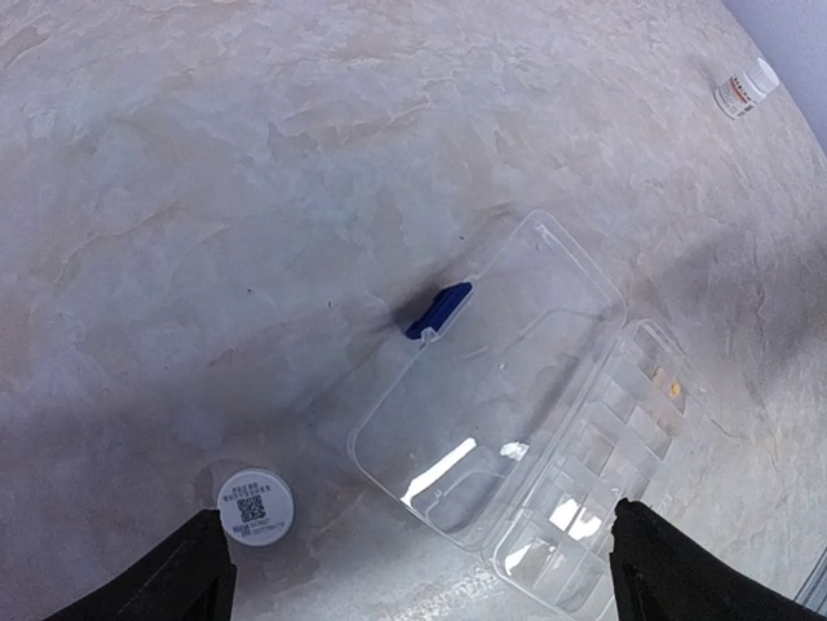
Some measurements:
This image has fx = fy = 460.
With depth measured from the camera, does `depth(the small white round cap at <256, 507>) < depth(the small white bottle at <753, 83>)` hold?
Yes
If the image were spun a whole turn in its own plane, would the small white bottle at <753, 83> lie to the left or right of the small white round cap at <256, 507>?
Right
To touch the small white round cap at <256, 507> and then the small white bottle at <753, 83>, should the gripper travel to the right or left?
Right
